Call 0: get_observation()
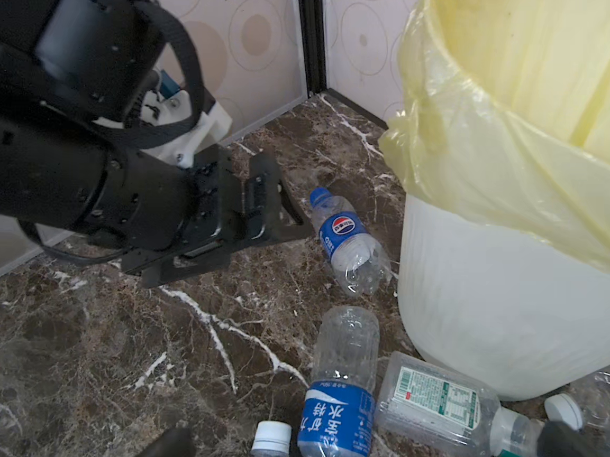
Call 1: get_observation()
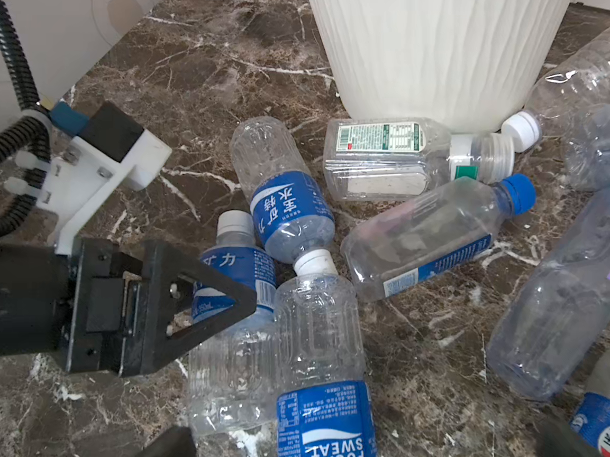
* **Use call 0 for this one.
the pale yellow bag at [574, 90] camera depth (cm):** 30.5
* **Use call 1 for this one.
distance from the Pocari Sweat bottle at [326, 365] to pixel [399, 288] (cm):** 8.4
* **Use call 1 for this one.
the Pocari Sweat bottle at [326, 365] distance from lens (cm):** 22.8
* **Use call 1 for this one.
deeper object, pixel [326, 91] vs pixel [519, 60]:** pixel [326, 91]
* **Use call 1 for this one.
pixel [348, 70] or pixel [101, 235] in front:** pixel [348, 70]
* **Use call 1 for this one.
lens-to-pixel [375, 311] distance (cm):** 29.4
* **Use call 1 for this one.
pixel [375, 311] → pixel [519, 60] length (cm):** 22.2
